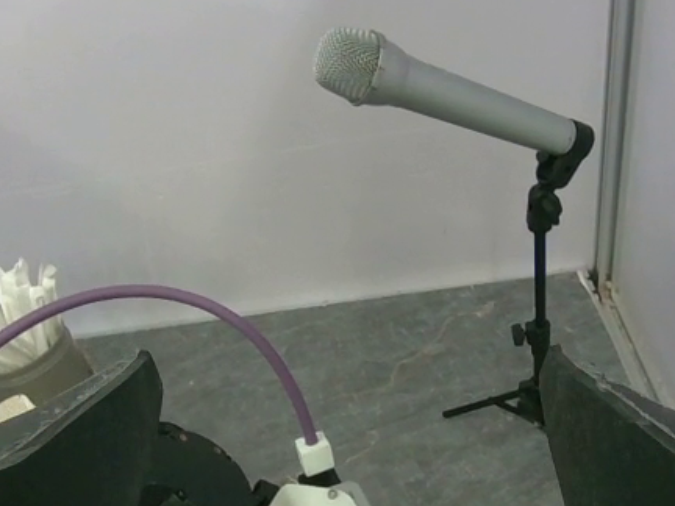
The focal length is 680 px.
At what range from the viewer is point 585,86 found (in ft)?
2.69

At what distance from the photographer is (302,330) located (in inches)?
37.02

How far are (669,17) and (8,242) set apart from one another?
2.871ft

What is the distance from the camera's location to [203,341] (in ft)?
3.16

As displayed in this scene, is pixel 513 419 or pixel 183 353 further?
pixel 183 353

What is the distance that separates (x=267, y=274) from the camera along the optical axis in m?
0.98

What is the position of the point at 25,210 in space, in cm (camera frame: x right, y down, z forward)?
(-42.5, -5.7, 93.7)

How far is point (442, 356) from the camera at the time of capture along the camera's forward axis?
0.85 metres

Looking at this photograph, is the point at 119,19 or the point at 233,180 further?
the point at 233,180

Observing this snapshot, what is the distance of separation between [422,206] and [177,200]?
0.33 meters

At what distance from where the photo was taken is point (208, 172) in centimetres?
89.8

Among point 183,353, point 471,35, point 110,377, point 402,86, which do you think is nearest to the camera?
point 110,377

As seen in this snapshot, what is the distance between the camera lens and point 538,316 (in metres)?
0.65

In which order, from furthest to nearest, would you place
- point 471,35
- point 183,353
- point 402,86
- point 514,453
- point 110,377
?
point 183,353, point 471,35, point 514,453, point 402,86, point 110,377

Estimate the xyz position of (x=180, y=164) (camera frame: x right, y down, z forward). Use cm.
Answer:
(-20.3, -11.4, 89.4)

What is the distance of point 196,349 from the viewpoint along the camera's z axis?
949 millimetres

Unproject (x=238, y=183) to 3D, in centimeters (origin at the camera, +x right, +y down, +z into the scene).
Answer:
(-13.0, -9.0, 90.3)

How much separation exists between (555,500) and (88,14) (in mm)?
736

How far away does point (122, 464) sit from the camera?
12.5 cm

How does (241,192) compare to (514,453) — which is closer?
(514,453)

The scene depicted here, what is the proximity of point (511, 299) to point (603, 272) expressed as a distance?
0.14m

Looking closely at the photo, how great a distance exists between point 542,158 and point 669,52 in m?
0.23

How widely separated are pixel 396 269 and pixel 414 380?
19.8cm
